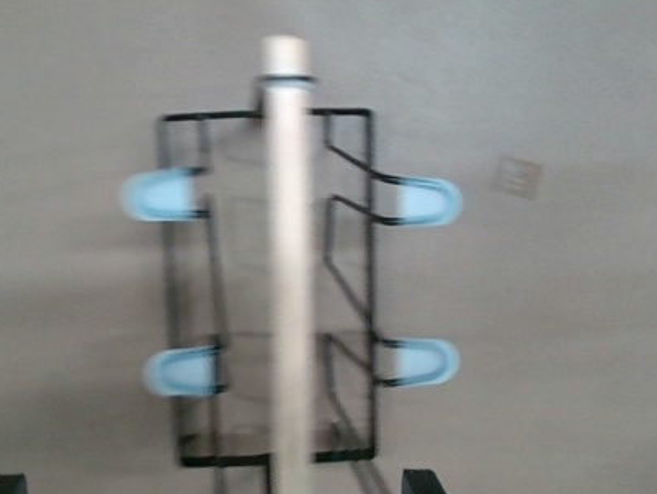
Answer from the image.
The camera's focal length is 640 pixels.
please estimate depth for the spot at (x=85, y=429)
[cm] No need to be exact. approximately 40 cm
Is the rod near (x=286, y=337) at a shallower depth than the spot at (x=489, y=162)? yep
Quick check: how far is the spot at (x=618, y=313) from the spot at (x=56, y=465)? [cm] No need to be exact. approximately 39 cm
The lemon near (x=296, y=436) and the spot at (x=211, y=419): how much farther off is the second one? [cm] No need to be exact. no lemon visible
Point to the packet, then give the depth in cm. not in view
